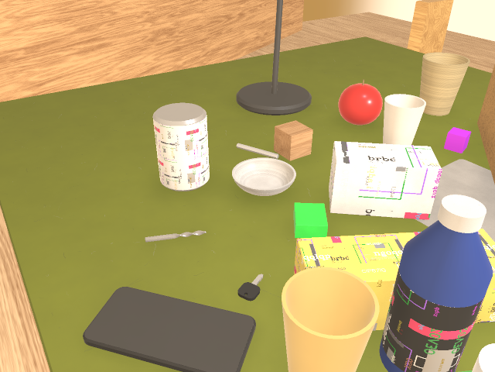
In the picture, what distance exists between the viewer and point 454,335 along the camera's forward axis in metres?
0.347

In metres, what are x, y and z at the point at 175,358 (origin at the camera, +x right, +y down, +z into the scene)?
(-0.064, 0.154, 0.401)

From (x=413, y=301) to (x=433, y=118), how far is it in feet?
2.038

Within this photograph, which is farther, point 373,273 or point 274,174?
point 274,174

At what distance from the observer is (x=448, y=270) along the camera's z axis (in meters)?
0.323

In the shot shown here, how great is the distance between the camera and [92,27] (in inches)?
111.70

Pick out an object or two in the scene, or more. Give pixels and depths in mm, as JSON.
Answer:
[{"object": "cube", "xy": [292, 140], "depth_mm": 713}]

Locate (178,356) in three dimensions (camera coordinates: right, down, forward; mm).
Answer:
(-62, 153, 402)

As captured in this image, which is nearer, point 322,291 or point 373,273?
point 322,291

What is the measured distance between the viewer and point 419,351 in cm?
36.3

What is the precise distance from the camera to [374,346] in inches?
16.65

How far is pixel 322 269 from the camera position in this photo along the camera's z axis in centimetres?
36.9

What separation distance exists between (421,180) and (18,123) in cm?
72.3

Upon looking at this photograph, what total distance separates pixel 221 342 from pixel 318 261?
0.117 meters

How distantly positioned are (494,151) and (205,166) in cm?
45.2

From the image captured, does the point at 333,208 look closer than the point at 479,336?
No

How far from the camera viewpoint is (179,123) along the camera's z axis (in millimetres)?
592

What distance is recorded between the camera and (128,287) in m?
0.476
